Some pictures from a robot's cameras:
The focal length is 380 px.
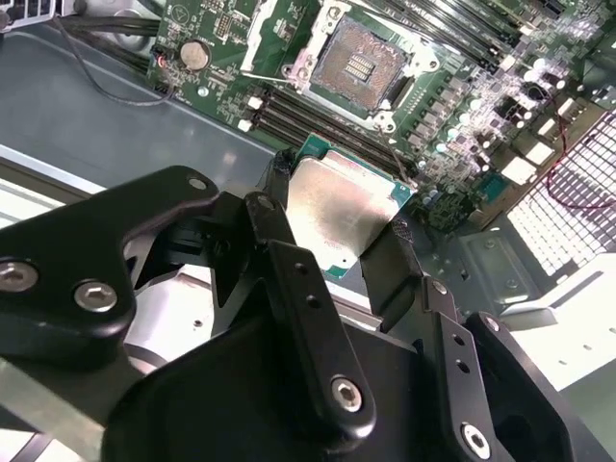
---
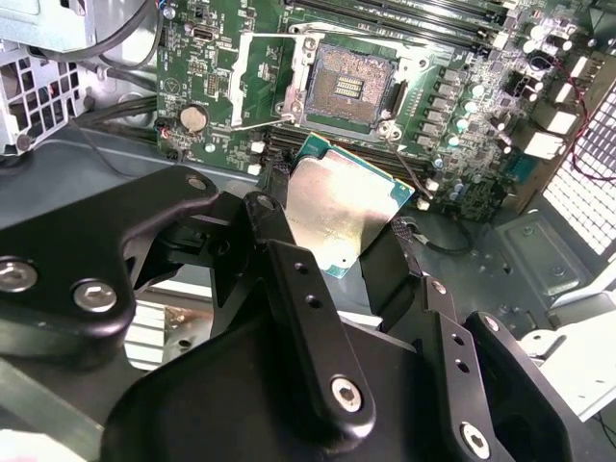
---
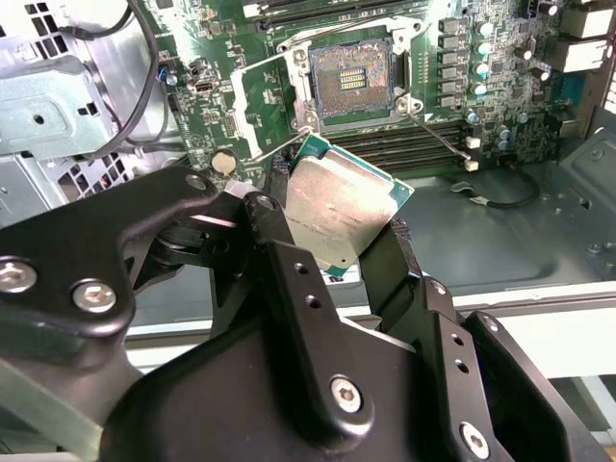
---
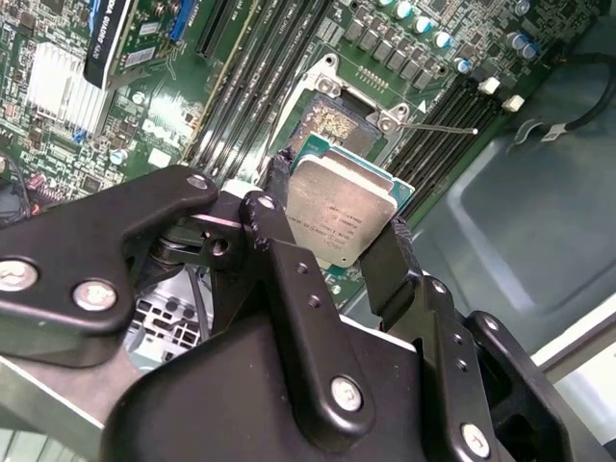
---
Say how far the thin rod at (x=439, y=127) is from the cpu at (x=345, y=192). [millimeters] 137 mm.
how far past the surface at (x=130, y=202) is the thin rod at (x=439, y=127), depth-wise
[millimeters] 162 mm.
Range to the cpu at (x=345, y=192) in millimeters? 141 mm.
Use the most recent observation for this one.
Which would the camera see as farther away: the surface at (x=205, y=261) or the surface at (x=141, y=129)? The surface at (x=141, y=129).
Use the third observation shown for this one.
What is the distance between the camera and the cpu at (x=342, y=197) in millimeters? 142 mm.
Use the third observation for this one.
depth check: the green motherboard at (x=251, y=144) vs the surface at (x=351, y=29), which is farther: The green motherboard at (x=251, y=144).
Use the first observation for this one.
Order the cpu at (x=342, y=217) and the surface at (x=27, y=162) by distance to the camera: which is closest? The cpu at (x=342, y=217).
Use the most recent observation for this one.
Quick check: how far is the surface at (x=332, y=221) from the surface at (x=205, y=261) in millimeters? 59 mm.
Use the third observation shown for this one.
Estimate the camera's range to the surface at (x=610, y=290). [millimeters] 199 mm.
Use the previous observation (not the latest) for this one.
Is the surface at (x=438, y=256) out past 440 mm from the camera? No.
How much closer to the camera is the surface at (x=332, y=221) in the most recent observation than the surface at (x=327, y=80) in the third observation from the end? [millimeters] 134 mm.
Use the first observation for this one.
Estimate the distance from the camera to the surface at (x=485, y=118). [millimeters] 307 mm.
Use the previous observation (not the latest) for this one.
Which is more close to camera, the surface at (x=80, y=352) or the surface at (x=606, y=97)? The surface at (x=80, y=352).
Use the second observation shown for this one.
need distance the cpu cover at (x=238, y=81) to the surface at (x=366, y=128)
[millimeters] 105 mm.
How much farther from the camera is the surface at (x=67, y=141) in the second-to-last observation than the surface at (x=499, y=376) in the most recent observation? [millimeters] 126 mm.
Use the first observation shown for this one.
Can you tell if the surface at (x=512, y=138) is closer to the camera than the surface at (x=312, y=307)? No.
